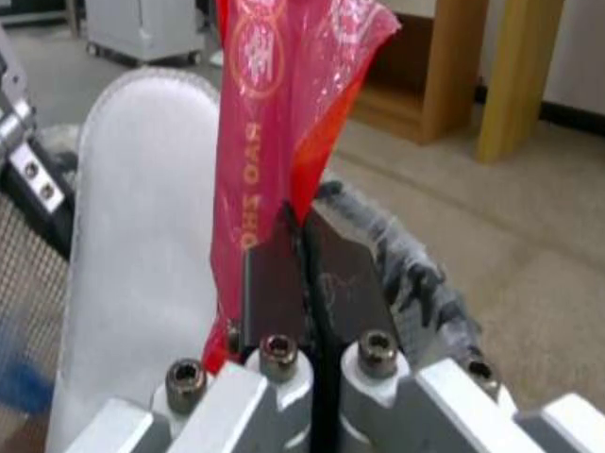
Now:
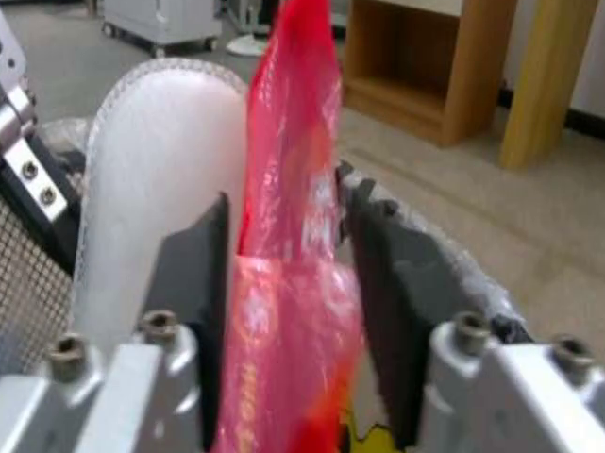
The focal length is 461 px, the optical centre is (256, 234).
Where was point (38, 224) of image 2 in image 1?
[39, 215]
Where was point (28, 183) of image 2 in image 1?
[30, 180]
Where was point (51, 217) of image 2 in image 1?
[50, 209]
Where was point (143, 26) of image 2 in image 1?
[127, 44]
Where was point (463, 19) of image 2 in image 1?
[437, 21]
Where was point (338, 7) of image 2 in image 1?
hidden
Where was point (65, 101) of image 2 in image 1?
[52, 121]
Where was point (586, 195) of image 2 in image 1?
[560, 183]
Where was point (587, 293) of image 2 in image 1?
[561, 274]
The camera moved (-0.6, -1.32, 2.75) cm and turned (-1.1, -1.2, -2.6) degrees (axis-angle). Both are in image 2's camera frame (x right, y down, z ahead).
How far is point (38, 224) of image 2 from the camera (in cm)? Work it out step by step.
In image 1: (39, 215)
Lens distortion: small
Corrected for the turn = (39, 215) rotated by (1.1, 1.2, 2.6) degrees = (52, 197)
Disparity in y = 197 − 224 = -27 px
Pixels from centre = 197 − 234 = -37 px
Depth = (focal length × move down − pixels from centre × move ahead) / disparity = (461 × (-1.32) − (-37) × 2.75) / (-27) = (-608.52 − (-101.75)) / (-27) = -506.77 / (-27) = 18.8 cm
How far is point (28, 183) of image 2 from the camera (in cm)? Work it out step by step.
In image 1: (30, 180)
Lens distortion: small, but non-square pixels can throw off triangulation
Depth by eye ≈ 19.2 cm
